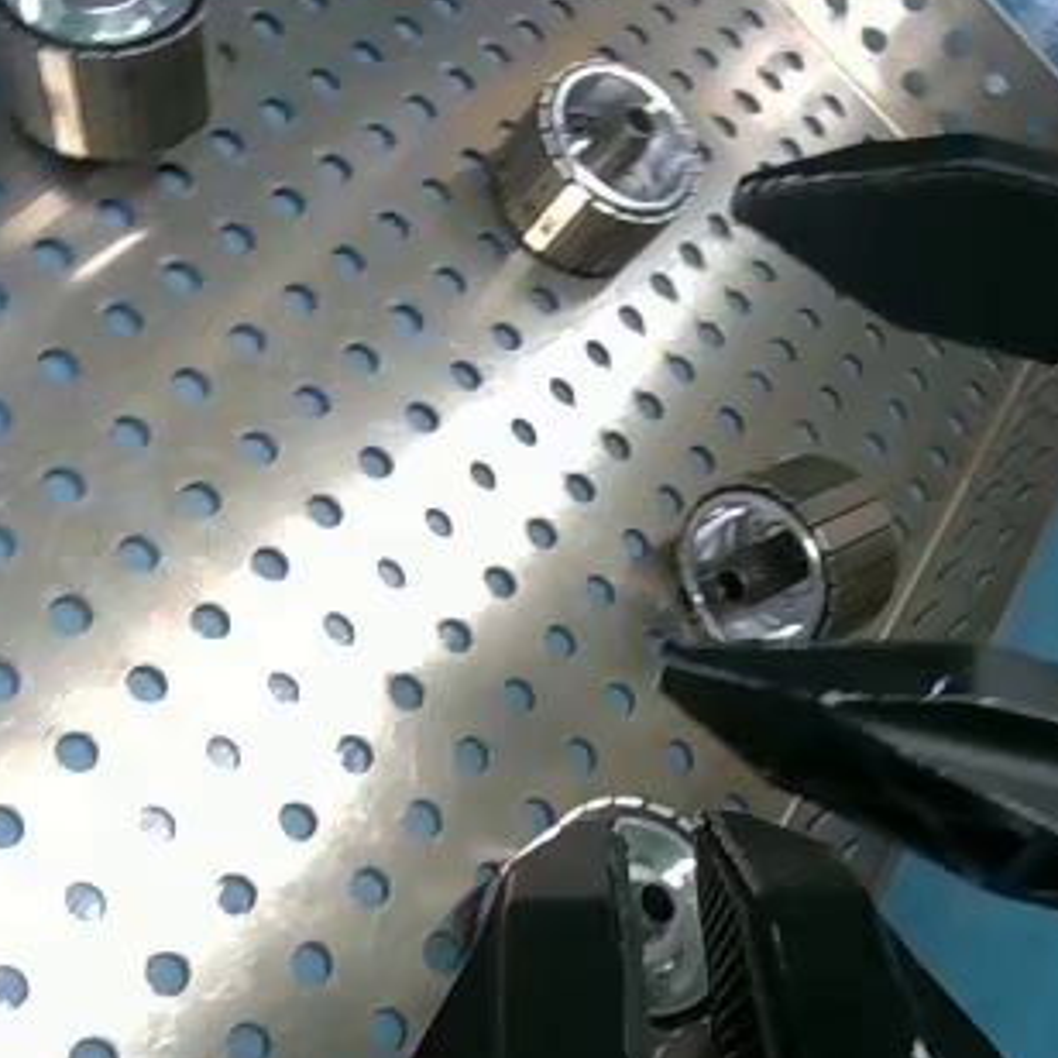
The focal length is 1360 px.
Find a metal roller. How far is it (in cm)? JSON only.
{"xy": [788, 554], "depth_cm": 24.1}
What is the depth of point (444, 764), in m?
0.22
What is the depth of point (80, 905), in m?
0.18
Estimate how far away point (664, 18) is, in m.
0.31
